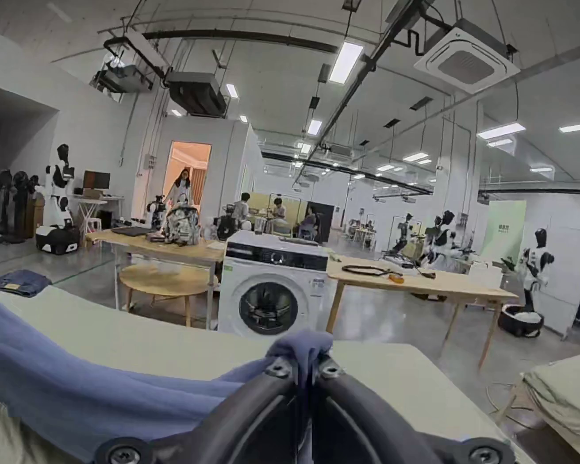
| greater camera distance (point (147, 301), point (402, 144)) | point (402, 144) |
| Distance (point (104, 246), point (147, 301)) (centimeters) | 243 |
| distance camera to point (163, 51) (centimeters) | 459 |
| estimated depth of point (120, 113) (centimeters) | 482 |
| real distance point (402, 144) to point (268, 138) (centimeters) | 473 |
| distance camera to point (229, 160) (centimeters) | 605 |
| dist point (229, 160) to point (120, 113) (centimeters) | 309 |
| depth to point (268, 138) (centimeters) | 874 |
